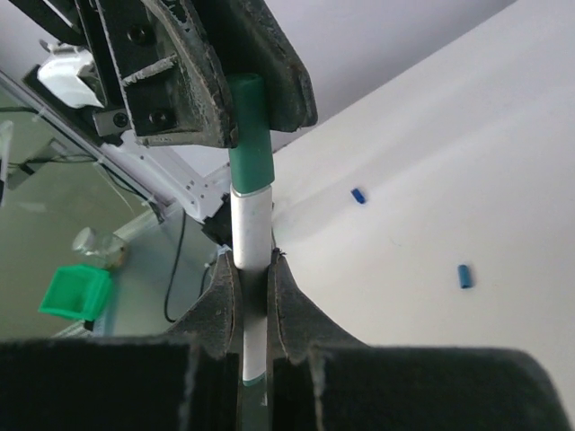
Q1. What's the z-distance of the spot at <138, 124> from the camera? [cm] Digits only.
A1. 14.1

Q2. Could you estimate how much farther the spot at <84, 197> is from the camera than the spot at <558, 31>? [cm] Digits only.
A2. 30.2

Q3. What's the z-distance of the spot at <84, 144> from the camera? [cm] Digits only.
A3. 84.7

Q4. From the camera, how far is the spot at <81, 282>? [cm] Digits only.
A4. 95.7

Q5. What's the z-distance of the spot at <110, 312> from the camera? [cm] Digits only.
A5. 88.5

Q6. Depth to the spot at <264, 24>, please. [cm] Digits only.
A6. 9.8

